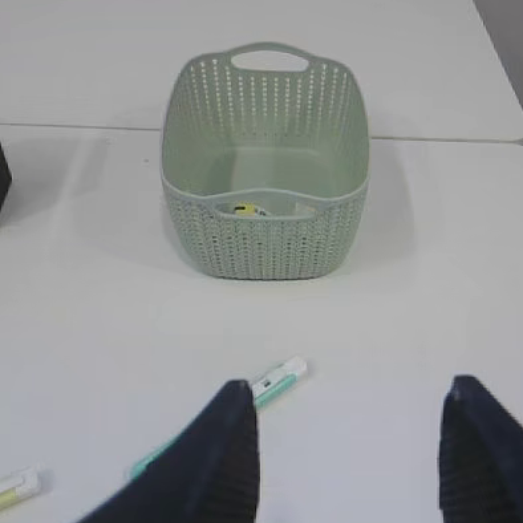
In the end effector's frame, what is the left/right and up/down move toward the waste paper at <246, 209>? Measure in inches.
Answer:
left by 2.4 in, down by 2.9 in
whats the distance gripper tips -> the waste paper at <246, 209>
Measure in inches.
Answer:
12.8 in
